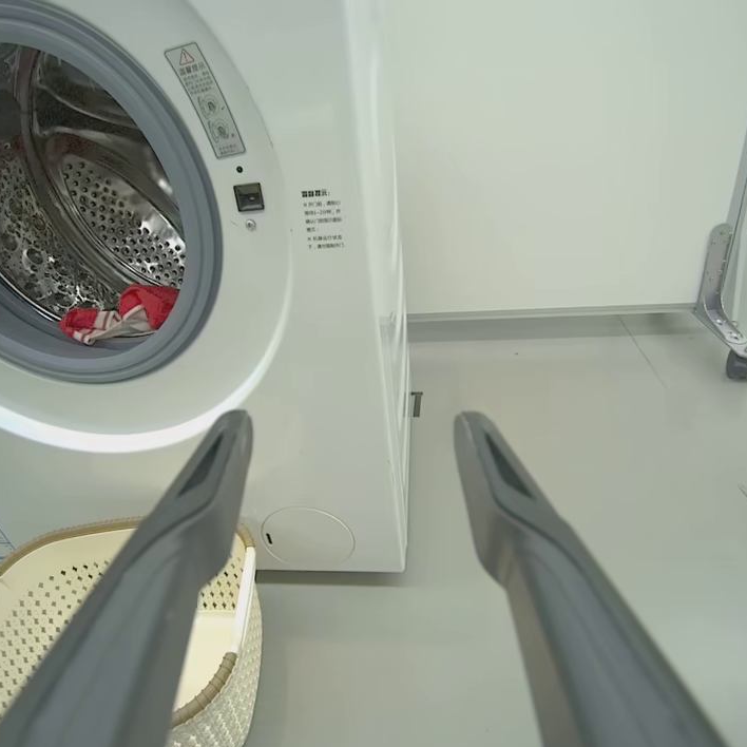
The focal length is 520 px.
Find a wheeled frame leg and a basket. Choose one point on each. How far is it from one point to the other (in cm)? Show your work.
Wheeled frame leg: at (742, 360), depth ≈ 80.5 cm
Basket: at (39, 583), depth ≈ 52.8 cm
Difference across the image ≈ 98.2 cm
Depth difference = 80.5 - 52.8 = 27.7 cm
Distance = sqrt(difference across the image^2 + depth difference^2) = sqrt(98.2^2 + 27.7^2) = 102.0 cm
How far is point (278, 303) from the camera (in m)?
0.424
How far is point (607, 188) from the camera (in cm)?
83.5
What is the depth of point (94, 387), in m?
0.499
